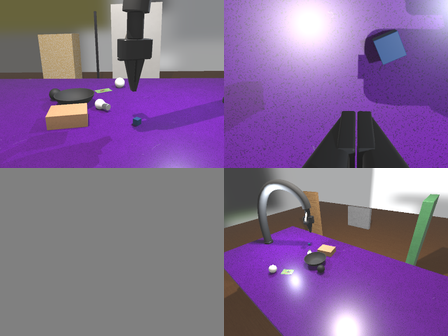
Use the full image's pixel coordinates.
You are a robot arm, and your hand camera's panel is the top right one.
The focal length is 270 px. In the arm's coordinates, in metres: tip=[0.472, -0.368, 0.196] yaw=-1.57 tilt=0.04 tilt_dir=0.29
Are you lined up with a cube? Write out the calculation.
Cube: pixel (389, 46)
Spot straight below the gripper: (358, 69)
Offset right in the picture: about 0.025 m
Offset up in the picture: about 0.023 m
Picture right, in the arm's axes = (cos(yaw), sin(yaw)) = (cos(-1.57), sin(-1.57)) = (0.001, -1.000)
Picture up, in the arm's axes = (-sin(yaw), cos(yaw)) = (1.000, 0.001)
Move = offset right * picture right + offset up * picture up = 0.025 * (0.001, -1.000) + 0.023 * (1.000, 0.001) = (0.023, -0.025) m
Goal = tip + move = (0.472, -0.368) + (0.023, -0.025) = (0.495, -0.393) m
Length of the move = sqrt(0.023^2 + (-0.025)^2) = 0.034 m
Lined up (within 0.02 m)? 0.034 >= 0.02, so no
